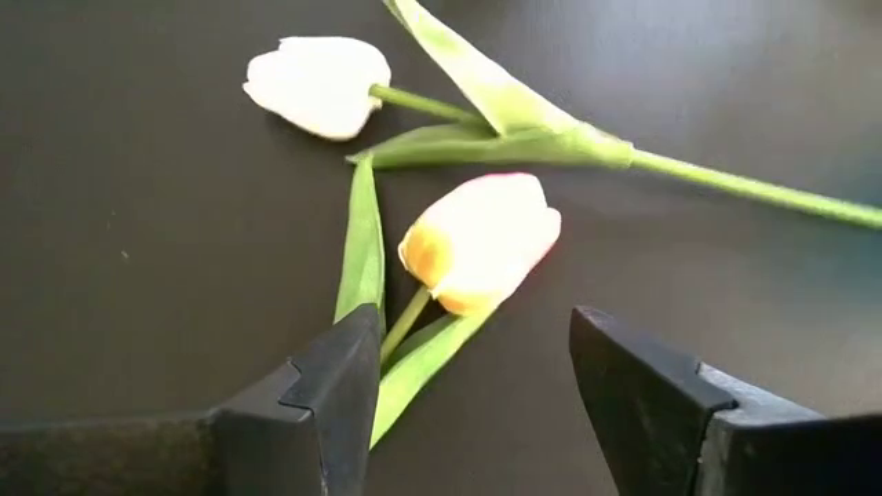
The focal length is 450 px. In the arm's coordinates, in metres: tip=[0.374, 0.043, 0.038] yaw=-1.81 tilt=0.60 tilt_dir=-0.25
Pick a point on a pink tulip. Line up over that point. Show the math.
Pink tulip: at (483, 237)
Spot straight below the gripper: (480, 334)
Error right in the picture ~ -0.001 m
Error up in the picture ~ 0.025 m
Picture right, in the arm's axes = (cos(yaw), sin(yaw)) = (cos(-1.81), sin(-1.81)) = (-0.237, -0.972)
Picture up, in the arm's axes = (-sin(yaw), cos(yaw)) = (0.972, -0.237)
Move = error right * picture right + error up * picture up = -0.001 * (-0.237, -0.972) + 0.025 * (0.972, -0.237) = (0.025, -0.005) m
Goal = tip + move = (0.374, 0.043) + (0.025, -0.005) = (0.399, 0.038) m
Length of the move = sqrt(0.025**2 + (-0.005)**2) = 0.025 m
Already lined up (within 0.02 m)? 0.025 >= 0.02, so no
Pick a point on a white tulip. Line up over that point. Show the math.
White tulip: at (320, 86)
Spot straight below the gripper: (480, 334)
Error right in the picture ~ -0.053 m
Error up in the picture ~ 0.079 m
Picture right, in the arm's axes = (cos(yaw), sin(yaw)) = (cos(-1.81), sin(-1.81)) = (-0.237, -0.972)
Picture up, in the arm's axes = (-sin(yaw), cos(yaw)) = (0.972, -0.237)
Move = error right * picture right + error up * picture up = -0.053 * (-0.237, -0.972) + 0.079 * (0.972, -0.237) = (0.089, 0.033) m
Goal = tip + move = (0.374, 0.043) + (0.089, 0.033) = (0.463, 0.076) m
Length of the move = sqrt(0.089**2 + 0.033**2) = 0.095 m
Already lined up (within 0.02 m)? 0.095 >= 0.02, so no
